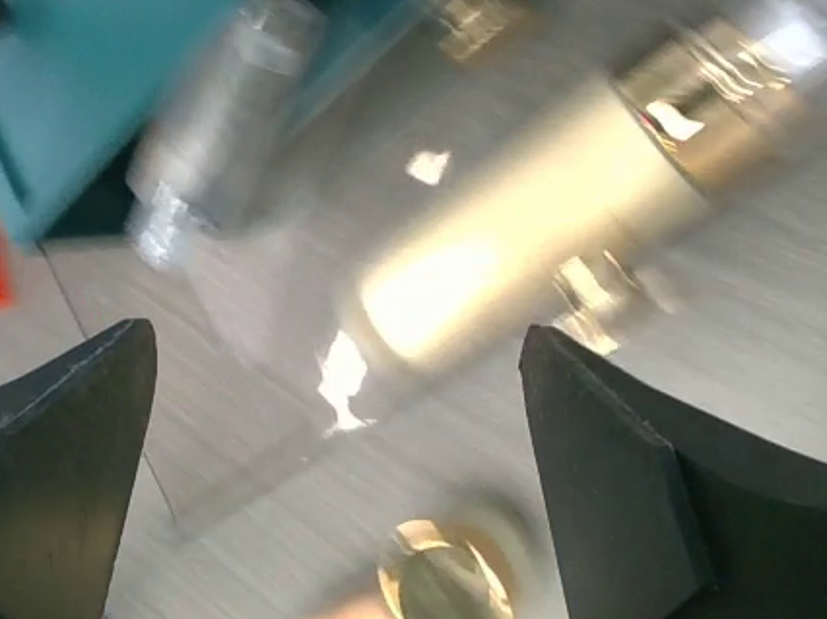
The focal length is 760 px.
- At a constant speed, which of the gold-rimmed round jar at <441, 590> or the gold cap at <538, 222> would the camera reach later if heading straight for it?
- the gold-rimmed round jar
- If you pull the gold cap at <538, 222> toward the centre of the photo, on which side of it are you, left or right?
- left
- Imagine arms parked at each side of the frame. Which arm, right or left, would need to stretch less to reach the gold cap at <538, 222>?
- right
